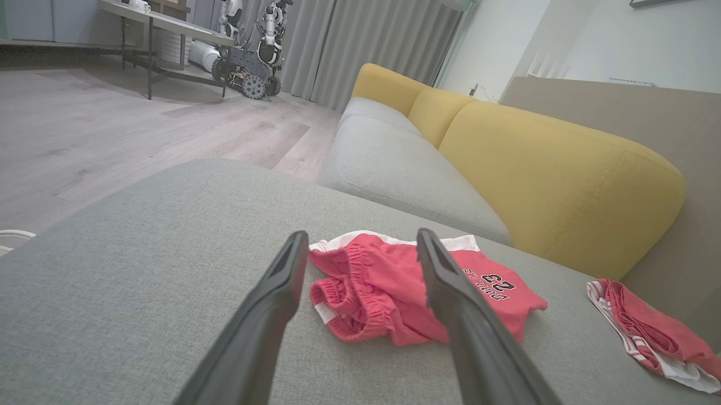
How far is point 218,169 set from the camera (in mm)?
458

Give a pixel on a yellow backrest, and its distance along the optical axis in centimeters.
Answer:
(535, 168), 84.6 centimeters

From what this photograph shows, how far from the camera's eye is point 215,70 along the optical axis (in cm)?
260.2

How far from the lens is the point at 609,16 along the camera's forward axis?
1430 mm

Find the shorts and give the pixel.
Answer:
(383, 292)

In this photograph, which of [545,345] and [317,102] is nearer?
[545,345]

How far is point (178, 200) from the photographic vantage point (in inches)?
13.52

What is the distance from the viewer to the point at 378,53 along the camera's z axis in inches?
129.47

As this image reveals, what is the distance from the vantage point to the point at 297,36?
3198 mm

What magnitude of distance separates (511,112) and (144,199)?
4.281 feet

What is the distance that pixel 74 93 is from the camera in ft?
4.402

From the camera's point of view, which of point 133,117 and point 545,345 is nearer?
point 545,345

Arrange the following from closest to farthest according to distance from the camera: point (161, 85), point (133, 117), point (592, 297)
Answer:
point (592, 297), point (133, 117), point (161, 85)

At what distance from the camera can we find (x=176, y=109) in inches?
63.84

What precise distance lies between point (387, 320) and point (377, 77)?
282.9 centimetres

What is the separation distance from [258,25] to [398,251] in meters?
3.048

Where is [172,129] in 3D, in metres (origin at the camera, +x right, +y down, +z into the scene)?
(-0.969, -0.444, 1.390)

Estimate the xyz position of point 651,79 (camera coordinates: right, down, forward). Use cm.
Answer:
(128.5, -60.2, 114.0)

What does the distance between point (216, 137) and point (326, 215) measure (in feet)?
4.503
